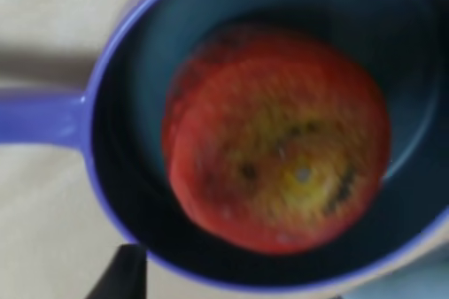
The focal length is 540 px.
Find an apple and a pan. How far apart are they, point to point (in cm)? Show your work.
Apple: at (280, 141), depth ~ 14.9 cm
Pan: at (149, 3), depth ~ 15.6 cm
Gap across the image ~ 5.4 cm
Depth gap = 15.6 - 14.9 = 0.7 cm
Distance = sqrt(gap across the image**2 + depth gap**2) = sqrt(5.4**2 + 0.7**2) = 5.4 cm
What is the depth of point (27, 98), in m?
0.171
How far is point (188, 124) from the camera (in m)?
0.158
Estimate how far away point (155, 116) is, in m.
0.209
